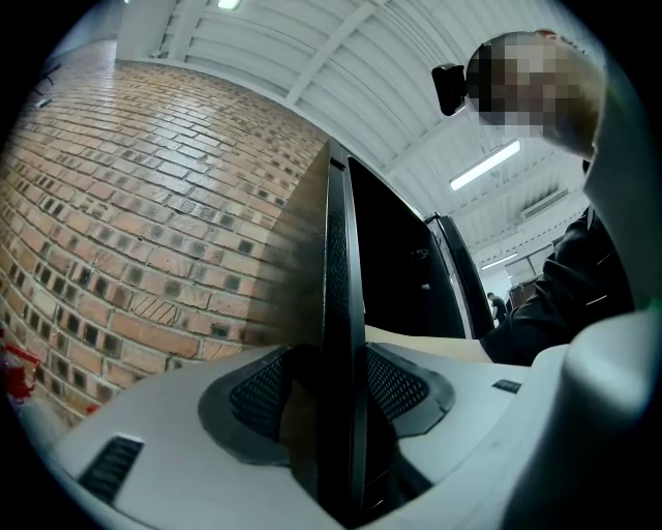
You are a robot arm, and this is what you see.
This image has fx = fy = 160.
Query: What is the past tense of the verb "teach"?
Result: Taught
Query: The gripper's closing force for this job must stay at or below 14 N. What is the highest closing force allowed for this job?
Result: The highest closing force allowed is 14 N.
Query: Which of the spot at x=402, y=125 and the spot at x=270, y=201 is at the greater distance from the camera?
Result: the spot at x=402, y=125
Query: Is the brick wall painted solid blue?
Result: No, the brick wall is in mixed reddish-brown and tan tones with some dark bricks.
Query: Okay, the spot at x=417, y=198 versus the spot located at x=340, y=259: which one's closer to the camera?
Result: the spot located at x=340, y=259
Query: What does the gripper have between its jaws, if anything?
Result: There is a flat, dark panel-like object between its two jaws.
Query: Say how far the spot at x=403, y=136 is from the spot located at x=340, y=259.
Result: 2.168 m
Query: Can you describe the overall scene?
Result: This is a wide fisheye view of an indoor room with a brick wall on the left and a white ceiling with bright lights. A pale gripper with black pads is at the bottom, around the edge of a dark panel. A person in dark clothing with a device on their head is on the right.
